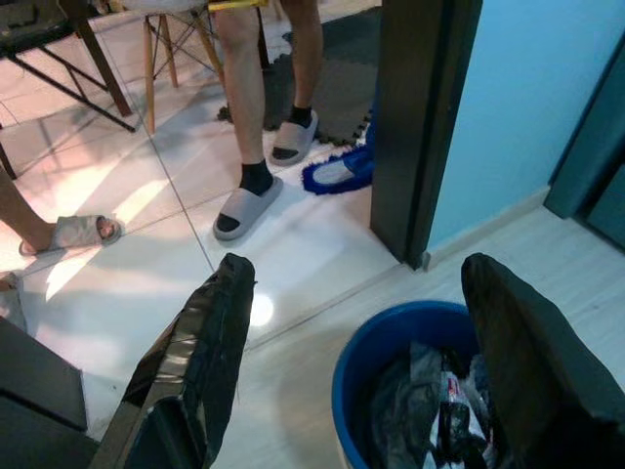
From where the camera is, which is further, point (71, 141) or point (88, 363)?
point (71, 141)

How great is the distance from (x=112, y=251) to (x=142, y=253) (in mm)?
82

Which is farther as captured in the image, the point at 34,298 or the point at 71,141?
the point at 71,141

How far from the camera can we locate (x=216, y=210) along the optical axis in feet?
3.758

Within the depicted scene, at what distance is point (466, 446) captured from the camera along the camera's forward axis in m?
0.575

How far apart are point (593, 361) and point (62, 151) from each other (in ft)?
5.221

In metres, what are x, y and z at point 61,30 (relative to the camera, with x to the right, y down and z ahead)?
(-0.727, -0.574, 1.135)

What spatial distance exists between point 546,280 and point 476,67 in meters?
0.582

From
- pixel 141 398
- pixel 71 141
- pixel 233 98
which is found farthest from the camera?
pixel 71 141

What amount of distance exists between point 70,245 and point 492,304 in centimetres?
118.4

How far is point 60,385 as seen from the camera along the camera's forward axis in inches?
29.30

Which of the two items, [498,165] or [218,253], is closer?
[498,165]

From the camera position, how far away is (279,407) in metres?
0.786

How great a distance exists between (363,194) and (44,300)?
2.826 ft

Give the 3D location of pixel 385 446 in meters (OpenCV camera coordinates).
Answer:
(0.092, 0.293, 0.555)

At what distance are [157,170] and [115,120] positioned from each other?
0.840 feet

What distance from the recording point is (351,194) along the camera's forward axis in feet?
3.837

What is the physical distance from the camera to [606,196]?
97.7cm

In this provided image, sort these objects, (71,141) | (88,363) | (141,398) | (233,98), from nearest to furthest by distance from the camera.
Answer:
(141,398) → (88,363) → (233,98) → (71,141)

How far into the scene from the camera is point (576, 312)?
902mm

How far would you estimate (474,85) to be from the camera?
2.119 feet

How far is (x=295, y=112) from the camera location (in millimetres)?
1264

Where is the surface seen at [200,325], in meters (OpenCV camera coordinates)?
(-0.022, 0.017, 0.075)
